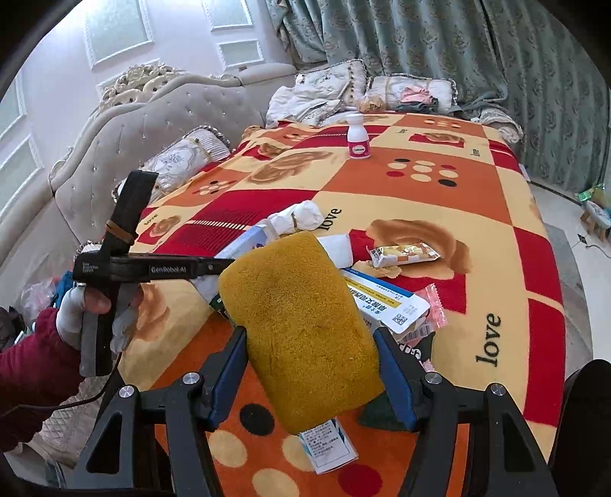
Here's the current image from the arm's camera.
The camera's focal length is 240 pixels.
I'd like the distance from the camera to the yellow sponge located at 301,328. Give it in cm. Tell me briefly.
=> Its depth is about 10.8 centimeters.
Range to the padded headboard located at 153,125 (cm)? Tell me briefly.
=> Close to 86.6 centimeters.
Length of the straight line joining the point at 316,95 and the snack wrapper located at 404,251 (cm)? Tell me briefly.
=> 180.3 centimeters or so.
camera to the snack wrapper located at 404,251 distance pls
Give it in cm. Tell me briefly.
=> I'd say 24.3 centimeters.
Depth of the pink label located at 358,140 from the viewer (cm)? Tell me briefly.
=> 46.2 centimeters, roughly.
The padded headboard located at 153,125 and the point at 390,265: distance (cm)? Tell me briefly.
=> Roughly 133.4 centimeters.
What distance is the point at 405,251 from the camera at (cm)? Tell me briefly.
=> Somewhere near 24.3 centimeters.
